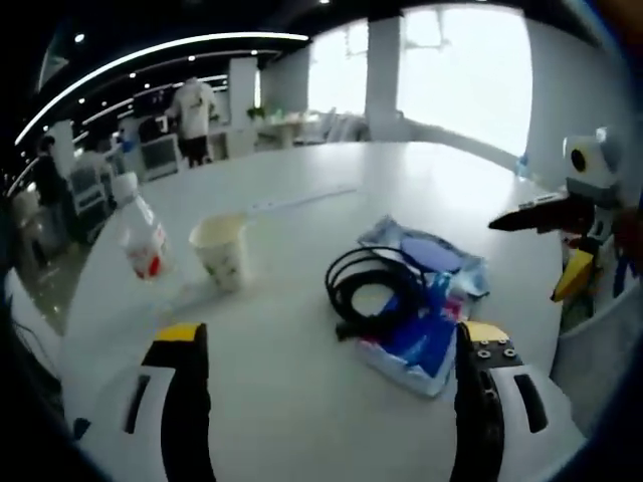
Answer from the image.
**Question:** From the spot at (470, 134), how far is the coil at pixel (377, 292)? Answer in a sentence.
**Answer:** It's about 232 cm.

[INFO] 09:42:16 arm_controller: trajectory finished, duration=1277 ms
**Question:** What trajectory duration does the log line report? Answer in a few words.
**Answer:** 1277 ms

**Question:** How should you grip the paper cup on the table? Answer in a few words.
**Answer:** Gently, without crushing it

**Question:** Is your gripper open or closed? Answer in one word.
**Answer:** Open

**Question:** What's the camera depth reading for the coil at pixel (377, 292)? Answer in a sentence.
**Answer:** The depth is 26 cm.

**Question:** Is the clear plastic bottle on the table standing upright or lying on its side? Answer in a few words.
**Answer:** Standing upright

